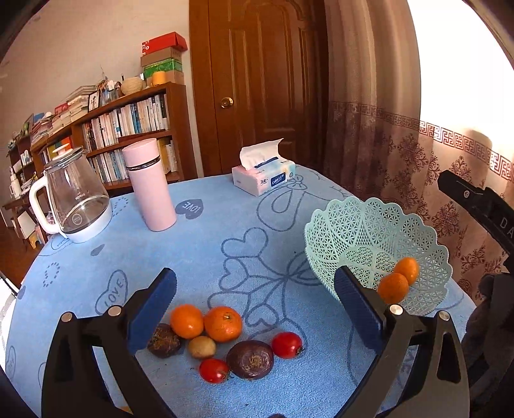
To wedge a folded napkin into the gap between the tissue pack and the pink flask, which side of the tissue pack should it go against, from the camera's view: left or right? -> left
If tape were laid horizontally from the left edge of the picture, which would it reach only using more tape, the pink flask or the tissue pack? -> the tissue pack
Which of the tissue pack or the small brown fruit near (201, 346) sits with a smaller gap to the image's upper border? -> the tissue pack
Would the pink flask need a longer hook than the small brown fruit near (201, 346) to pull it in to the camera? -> yes
